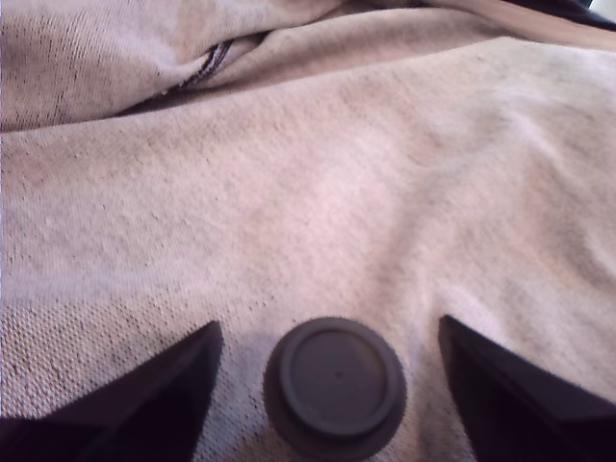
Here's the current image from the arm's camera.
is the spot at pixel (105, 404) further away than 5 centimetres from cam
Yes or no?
Yes.
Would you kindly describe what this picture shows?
A close view from a gripper camera shows a dark round cap-like object between two blurry dark fingers, with creased light-coloured fabric spread out behind it.
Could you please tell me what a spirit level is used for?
A spirit level is used to check whether a surface is perfectly horizontal or vertical.
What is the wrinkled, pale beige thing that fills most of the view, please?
A piece of fabric.
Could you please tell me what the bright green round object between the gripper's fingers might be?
The round object between the fingers is actually dark, nearly black, rather than bright green, and it looks like a cap or knob.
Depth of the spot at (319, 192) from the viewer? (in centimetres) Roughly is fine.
19 centimetres.
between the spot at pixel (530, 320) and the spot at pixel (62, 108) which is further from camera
The spot at pixel (62, 108).
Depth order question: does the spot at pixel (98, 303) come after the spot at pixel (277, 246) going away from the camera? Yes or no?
No.
